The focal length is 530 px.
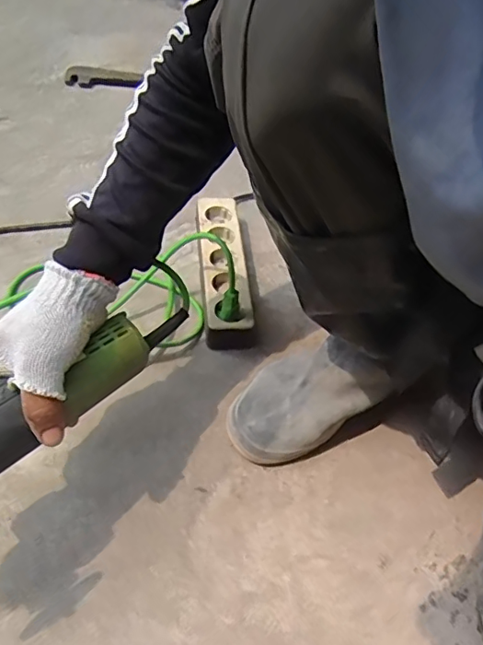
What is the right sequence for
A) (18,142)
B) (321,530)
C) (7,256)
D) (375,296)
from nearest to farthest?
1. (375,296)
2. (321,530)
3. (7,256)
4. (18,142)

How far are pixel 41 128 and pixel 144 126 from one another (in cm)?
58.9

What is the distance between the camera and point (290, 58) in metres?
0.244

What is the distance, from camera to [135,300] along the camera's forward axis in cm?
67.3

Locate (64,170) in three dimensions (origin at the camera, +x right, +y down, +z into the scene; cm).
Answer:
(-28.8, -24.7, 86.9)

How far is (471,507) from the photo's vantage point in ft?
1.801

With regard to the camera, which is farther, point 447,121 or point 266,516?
point 266,516

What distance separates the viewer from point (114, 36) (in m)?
1.084

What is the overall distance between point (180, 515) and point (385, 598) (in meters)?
0.204

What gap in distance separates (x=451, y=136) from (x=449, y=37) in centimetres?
3.9

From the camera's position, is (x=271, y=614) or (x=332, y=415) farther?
(x=332, y=415)

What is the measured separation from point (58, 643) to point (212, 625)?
0.418ft

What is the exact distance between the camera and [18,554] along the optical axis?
483mm

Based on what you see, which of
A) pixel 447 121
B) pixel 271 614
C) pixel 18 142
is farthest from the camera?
pixel 18 142

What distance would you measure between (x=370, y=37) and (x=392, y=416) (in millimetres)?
457

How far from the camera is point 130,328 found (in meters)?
0.467

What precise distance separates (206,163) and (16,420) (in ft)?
0.848

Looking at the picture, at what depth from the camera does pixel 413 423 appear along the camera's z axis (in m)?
0.594

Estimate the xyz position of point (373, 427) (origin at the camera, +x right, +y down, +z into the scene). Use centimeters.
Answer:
(15.0, 11.8, 60.5)

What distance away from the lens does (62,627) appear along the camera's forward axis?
0.451 m

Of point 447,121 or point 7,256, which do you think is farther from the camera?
point 7,256

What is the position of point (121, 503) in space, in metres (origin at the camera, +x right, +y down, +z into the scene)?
(-0.117, 0.178, 0.524)

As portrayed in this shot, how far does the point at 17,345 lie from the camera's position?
0.397 meters
